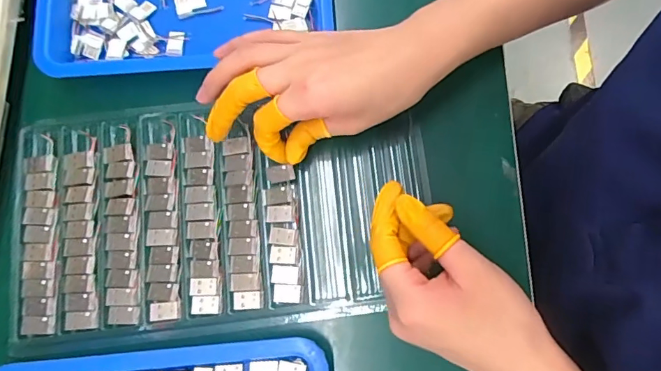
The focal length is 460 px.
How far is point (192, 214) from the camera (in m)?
0.322
